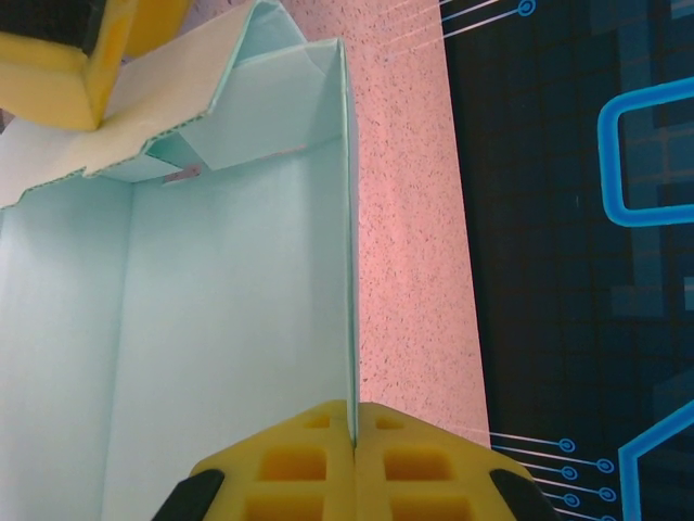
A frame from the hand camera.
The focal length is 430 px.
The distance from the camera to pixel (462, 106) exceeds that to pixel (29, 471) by 0.365 m.
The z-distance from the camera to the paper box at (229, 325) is 0.146 m.
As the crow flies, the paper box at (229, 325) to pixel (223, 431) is 0.035 m.
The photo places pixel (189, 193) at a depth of 0.161 m.
